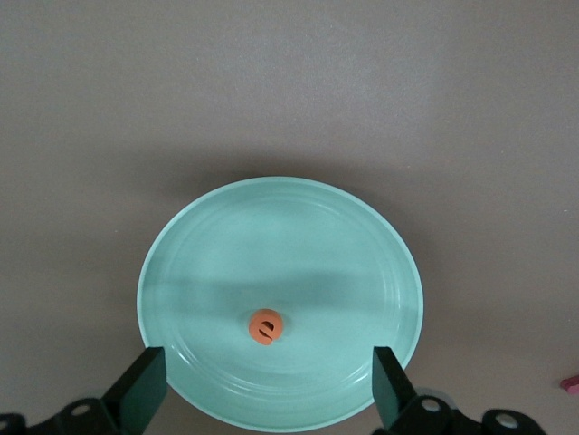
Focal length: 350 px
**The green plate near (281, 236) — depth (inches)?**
Roughly 9.8 in.

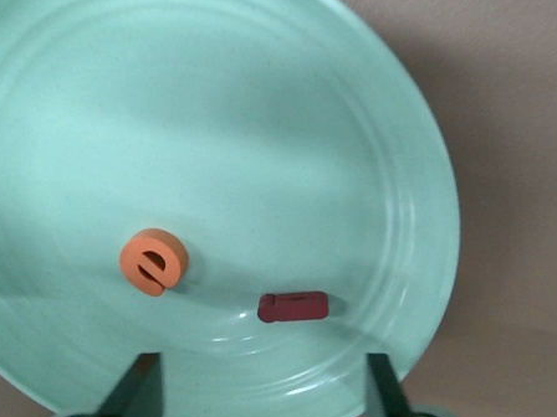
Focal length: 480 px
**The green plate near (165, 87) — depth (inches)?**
Roughly 6.6 in.

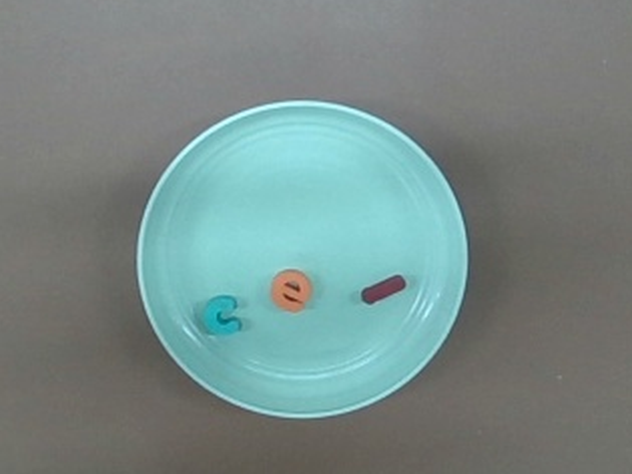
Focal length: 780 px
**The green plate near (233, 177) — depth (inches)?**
Roughly 18.6 in.

